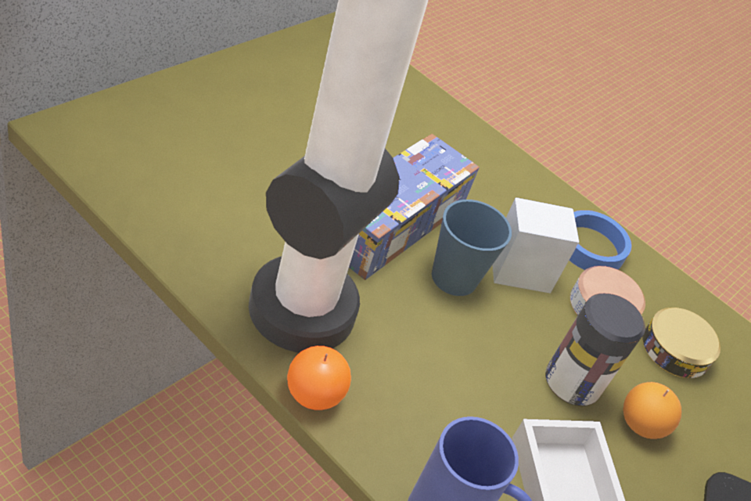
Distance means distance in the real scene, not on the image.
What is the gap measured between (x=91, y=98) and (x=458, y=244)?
52.0cm

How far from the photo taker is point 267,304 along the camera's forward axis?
942 mm

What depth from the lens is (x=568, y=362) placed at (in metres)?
0.957

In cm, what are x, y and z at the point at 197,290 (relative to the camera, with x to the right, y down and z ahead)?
(-19.4, 4.3, 97.9)

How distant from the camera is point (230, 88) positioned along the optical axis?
4.058 ft

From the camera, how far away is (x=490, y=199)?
1201mm

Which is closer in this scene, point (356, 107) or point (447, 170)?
point (356, 107)

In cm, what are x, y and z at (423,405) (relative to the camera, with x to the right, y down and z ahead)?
(5.0, 16.2, 94.3)

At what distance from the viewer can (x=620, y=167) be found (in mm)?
2747

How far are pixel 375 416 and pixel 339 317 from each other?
111 mm

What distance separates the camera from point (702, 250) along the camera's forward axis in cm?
256.2

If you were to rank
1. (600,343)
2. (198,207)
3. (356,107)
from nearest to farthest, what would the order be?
(356,107), (600,343), (198,207)

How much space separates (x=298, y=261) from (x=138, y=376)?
0.950m

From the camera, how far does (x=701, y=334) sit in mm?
1062

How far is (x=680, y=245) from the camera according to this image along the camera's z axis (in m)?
2.553

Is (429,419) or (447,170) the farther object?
(447,170)

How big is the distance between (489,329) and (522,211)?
14.3 centimetres
